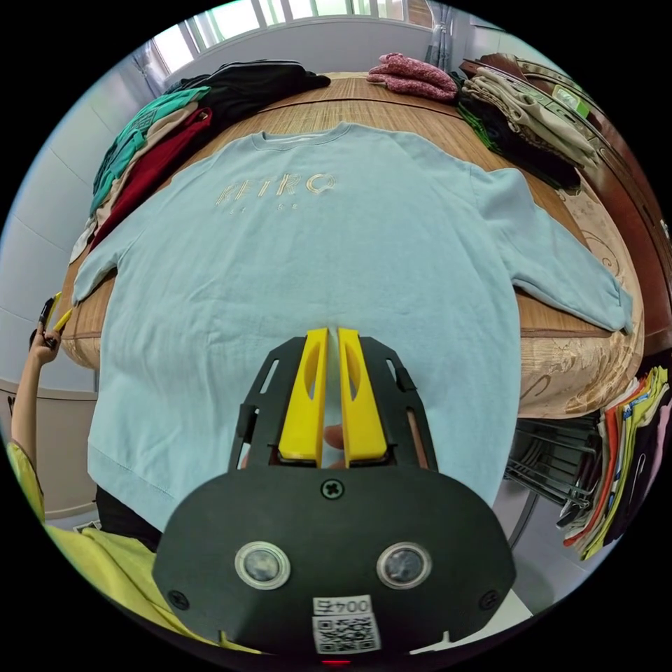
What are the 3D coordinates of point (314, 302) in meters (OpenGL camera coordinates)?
(-0.025, 0.042, -0.214)

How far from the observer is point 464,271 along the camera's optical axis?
0.663 feet

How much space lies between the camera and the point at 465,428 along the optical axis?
0.551ft

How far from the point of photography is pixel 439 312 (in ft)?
0.647

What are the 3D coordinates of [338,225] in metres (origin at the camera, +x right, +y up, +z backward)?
(0.002, 0.152, -0.232)

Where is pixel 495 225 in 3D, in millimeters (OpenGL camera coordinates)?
(248, 180, -213)

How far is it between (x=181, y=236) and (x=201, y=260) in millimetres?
101

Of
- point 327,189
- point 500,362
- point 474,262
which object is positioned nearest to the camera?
point 500,362

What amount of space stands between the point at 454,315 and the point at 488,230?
0.534 ft

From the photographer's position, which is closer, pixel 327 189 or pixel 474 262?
pixel 474 262

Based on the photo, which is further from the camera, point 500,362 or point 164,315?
point 164,315

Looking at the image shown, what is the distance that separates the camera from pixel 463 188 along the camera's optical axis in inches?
9.02

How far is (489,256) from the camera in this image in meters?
0.192

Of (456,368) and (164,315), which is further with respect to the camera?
(164,315)

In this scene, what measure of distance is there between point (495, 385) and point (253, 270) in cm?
31.4

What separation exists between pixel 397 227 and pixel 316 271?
12.4 centimetres

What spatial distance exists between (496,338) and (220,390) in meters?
0.334

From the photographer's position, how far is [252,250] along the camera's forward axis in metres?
0.233

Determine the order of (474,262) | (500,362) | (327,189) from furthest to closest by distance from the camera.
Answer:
(327,189) → (474,262) → (500,362)

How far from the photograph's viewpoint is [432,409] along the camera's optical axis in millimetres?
186

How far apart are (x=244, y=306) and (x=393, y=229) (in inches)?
8.29

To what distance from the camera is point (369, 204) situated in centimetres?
23.6

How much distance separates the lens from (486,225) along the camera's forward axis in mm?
211
